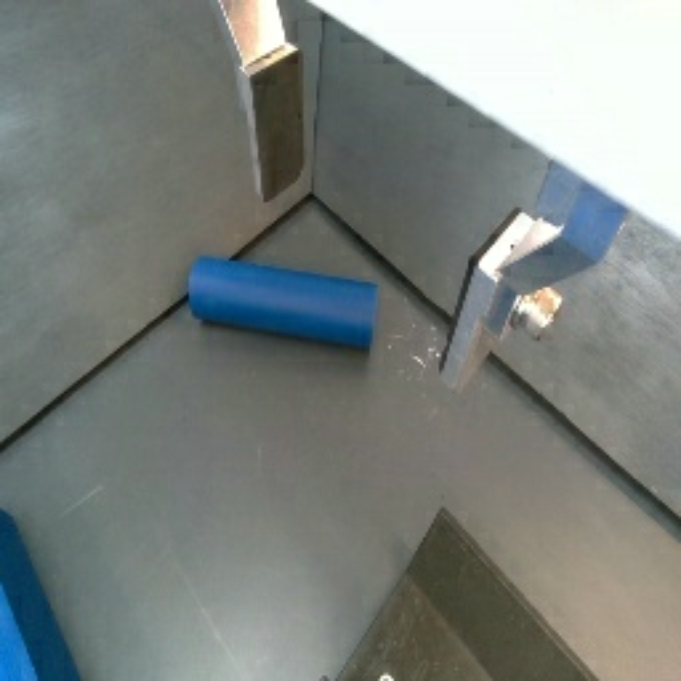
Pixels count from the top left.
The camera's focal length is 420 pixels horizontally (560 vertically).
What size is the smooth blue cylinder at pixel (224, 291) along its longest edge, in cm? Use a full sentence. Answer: The actual length of the smooth blue cylinder at pixel (224, 291) is close to 14.7 centimetres.
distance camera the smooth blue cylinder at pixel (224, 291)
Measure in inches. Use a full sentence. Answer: The smooth blue cylinder at pixel (224, 291) sits 13.0 inches from the camera.
